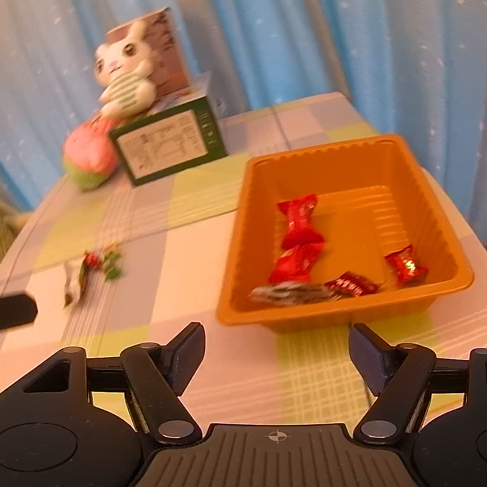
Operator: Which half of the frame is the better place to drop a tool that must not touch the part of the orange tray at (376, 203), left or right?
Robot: Left
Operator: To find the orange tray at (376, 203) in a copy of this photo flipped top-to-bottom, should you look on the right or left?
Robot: Right
